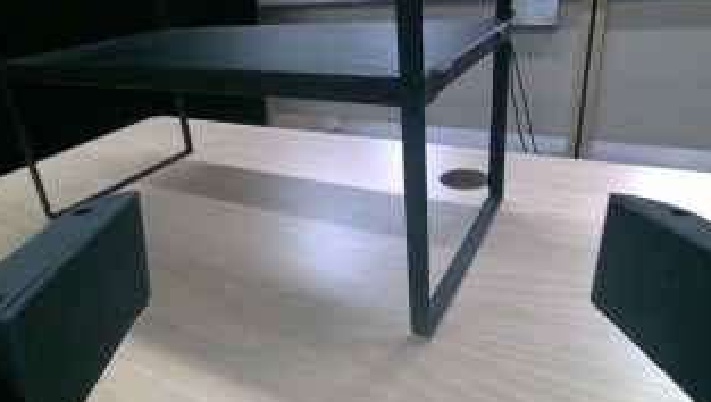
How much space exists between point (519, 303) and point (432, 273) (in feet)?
0.155

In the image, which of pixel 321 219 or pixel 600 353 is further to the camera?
pixel 321 219

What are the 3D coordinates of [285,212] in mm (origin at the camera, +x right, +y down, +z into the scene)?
(-50, 8, 350)

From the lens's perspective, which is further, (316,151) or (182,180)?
(316,151)

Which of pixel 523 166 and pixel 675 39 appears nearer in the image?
pixel 523 166

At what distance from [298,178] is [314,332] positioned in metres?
0.192

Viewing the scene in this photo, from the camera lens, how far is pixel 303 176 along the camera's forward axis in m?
0.409

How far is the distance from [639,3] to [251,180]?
58.61 inches

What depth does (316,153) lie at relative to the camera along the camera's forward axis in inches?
18.00

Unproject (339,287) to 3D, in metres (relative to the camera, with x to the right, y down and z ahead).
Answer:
(-0.009, 0.046, 0.267)

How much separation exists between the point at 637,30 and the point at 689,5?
0.132 metres

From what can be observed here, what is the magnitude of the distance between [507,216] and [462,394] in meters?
0.157

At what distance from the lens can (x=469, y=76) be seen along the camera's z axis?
1738mm

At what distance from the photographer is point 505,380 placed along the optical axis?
205 mm

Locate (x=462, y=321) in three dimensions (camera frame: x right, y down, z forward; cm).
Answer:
(5.0, 5.6, 23.9)

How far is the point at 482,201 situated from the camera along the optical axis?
1.157 ft

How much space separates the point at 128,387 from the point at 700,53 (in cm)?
171.0

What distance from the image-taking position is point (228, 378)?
210mm

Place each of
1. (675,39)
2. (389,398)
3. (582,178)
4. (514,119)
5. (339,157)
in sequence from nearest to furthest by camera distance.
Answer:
(389,398)
(582,178)
(339,157)
(675,39)
(514,119)

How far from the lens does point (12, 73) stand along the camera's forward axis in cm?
27.1

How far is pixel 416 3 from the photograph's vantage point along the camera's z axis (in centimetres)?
15.0

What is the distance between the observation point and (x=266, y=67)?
0.194m

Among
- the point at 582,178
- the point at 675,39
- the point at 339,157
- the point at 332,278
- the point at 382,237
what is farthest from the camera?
the point at 675,39
